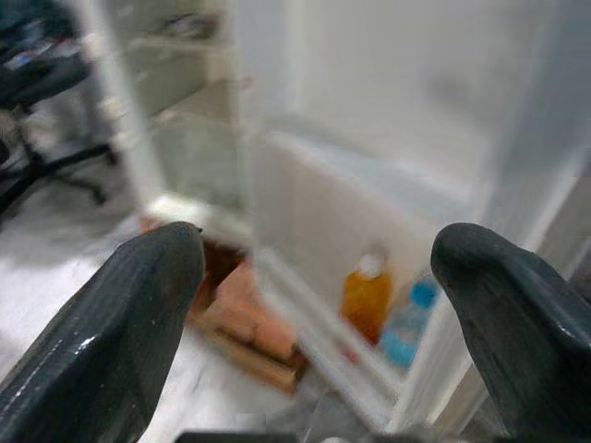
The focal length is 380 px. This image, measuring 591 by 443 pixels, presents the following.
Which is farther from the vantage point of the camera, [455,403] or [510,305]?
[455,403]

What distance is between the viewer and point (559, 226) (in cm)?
30.4

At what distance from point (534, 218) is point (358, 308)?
0.927 ft

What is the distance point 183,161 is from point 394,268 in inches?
25.64

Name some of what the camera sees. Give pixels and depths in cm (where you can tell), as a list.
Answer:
- orange bottle (367, 297): 51.5 cm
- blue-capped clear bottle (407, 325)

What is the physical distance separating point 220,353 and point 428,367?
640mm

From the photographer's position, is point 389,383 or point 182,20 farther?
point 182,20

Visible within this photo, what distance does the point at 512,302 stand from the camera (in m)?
0.071

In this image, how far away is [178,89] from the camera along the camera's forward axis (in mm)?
949

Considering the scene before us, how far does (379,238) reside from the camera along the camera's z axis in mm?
481

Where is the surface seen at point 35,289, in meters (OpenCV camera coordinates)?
(-0.755, 0.193, 1.075)

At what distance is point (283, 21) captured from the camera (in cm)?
44.0

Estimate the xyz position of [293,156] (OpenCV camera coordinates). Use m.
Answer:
(-0.008, -0.097, 0.555)

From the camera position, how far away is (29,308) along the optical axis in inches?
40.07

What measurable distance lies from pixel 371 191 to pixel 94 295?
0.360 metres

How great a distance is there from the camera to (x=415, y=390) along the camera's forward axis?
1.471 feet

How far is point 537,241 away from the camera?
31.3 cm

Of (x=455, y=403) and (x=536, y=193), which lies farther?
(x=455, y=403)
